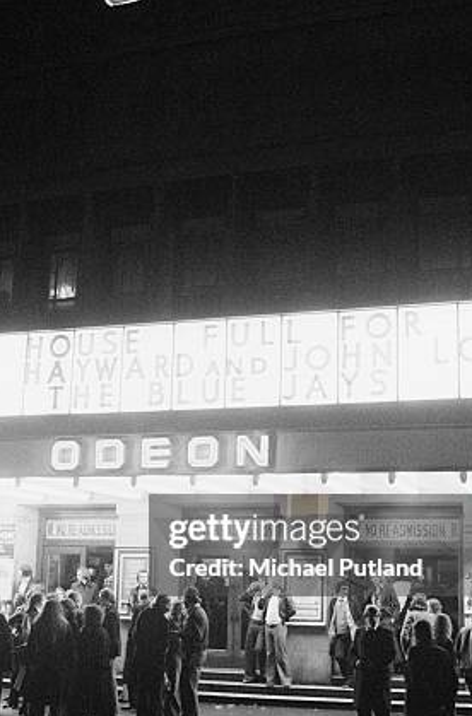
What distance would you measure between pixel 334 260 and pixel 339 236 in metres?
0.55

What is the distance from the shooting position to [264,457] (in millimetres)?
16996

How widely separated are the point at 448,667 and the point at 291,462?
7.05 metres

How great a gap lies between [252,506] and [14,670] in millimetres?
6534

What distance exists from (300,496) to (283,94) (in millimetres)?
8433

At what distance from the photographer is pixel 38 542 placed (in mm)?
23312

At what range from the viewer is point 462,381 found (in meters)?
16.6

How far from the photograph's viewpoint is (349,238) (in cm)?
2013

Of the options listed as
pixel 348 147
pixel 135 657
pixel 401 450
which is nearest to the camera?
pixel 135 657

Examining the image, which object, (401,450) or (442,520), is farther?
(442,520)

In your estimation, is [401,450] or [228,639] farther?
[228,639]

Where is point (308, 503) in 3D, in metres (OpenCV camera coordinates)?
(1.53, 3.06, 20.81)

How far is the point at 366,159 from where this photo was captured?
785 inches

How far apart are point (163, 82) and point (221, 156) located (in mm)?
2564

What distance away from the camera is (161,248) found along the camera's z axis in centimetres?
2114

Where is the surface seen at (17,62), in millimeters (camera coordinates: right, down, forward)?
(-5165, -7007, 23568)

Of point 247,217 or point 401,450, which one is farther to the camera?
point 247,217

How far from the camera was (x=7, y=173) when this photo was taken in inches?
883

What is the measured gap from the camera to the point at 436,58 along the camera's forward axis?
1999cm

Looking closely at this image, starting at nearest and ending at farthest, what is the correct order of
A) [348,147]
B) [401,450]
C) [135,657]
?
[135,657] → [401,450] → [348,147]

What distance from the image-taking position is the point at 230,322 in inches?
717

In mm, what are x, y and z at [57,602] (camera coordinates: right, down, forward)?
(-2542, 3479, 14053)

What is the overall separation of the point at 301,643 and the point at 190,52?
42.1 feet
